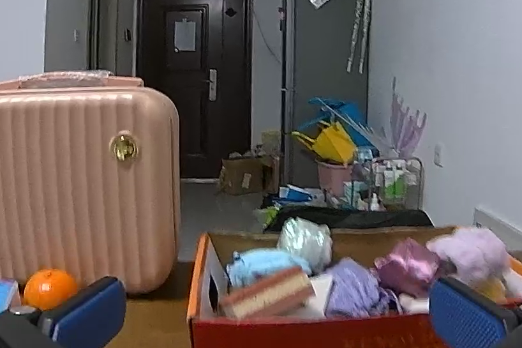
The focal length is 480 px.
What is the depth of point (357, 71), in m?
3.049
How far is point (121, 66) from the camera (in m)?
4.083
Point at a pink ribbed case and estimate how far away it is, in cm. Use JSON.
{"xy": [49, 175], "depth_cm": 47.6}
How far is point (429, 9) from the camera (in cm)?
197.2
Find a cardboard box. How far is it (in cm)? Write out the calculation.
Position in the image: (240, 175)
Opposite edges: (219, 176), (263, 176)
Apparent size = 263 - 219 = 44 px
Actual size: about 40.1 cm
Distance = focal length * actual size / apparent size = 480 * 40.1 / 44 = 437.5 cm
